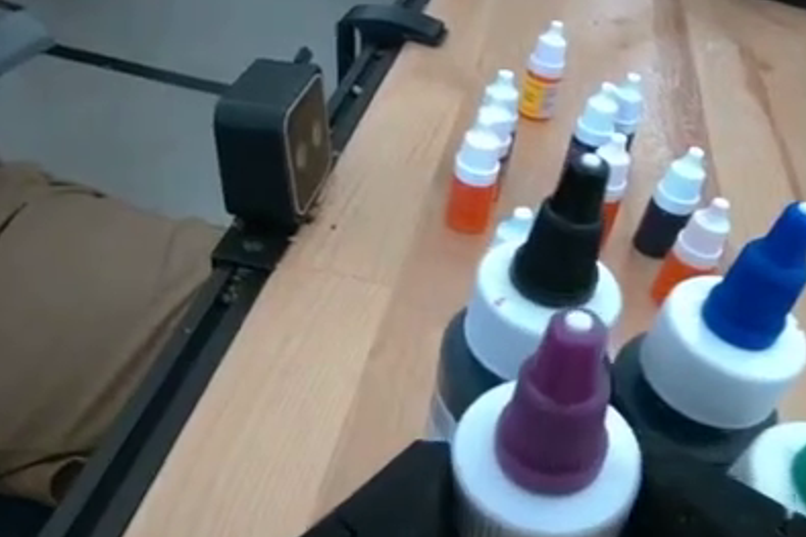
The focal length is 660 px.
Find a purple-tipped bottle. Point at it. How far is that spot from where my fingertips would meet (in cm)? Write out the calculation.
Where the fingertips would meet: at (536, 454), depth ≈ 10.9 cm
Purple-tipped bottle: at (545, 462), depth ≈ 8.5 cm
Forward = object depth - fingertip depth = 8.5 - 10.9 = -2.4 cm
Right of the fingertips ≈ -0.1 cm
Down from the fingertips ≈ -0.3 cm
Total distance = sqrt(forward^2 + right^2 + down^2) = sqrt((-2.4)^2 + (-0.1)^2 + (-0.3)^2) = 2.4 cm
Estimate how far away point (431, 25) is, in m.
0.40
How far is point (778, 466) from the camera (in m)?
0.10
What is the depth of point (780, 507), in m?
0.08
